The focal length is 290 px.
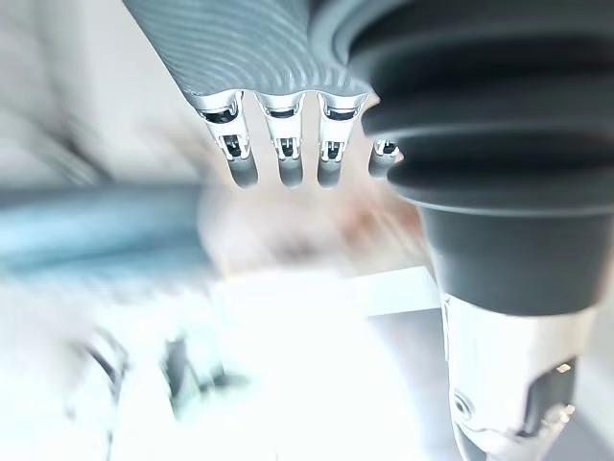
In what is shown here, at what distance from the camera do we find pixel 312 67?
77 mm

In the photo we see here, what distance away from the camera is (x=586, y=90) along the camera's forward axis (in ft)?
0.153

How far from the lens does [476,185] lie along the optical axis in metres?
0.061

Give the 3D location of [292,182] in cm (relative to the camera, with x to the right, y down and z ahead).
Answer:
(-1.7, -4.2, 21.3)

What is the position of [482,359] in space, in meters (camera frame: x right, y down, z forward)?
(0.047, 0.034, 0.082)

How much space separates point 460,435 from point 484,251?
0.066 metres

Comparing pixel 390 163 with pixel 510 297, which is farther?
pixel 390 163

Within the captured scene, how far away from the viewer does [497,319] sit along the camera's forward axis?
75 mm

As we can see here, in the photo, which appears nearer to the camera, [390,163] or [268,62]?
[268,62]

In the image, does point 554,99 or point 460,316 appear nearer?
point 554,99

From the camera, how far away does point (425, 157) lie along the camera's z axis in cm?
7.0

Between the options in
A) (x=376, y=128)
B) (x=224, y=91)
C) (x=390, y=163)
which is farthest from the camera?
(x=390, y=163)

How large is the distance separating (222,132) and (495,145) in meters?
0.113

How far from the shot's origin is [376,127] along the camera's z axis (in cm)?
6.9

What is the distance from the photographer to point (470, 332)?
0.270 feet

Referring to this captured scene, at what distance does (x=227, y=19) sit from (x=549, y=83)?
66 mm

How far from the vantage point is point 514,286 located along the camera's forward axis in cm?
7.0

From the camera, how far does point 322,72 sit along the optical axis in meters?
0.079

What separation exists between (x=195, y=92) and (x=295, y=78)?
36mm

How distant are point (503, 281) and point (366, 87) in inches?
2.60

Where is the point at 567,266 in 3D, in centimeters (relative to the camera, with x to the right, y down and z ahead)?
(5.6, 0.6, 6.5)

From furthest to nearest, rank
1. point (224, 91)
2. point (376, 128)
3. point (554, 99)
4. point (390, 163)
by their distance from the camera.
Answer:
point (390, 163)
point (224, 91)
point (376, 128)
point (554, 99)

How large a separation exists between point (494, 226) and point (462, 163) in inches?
0.67
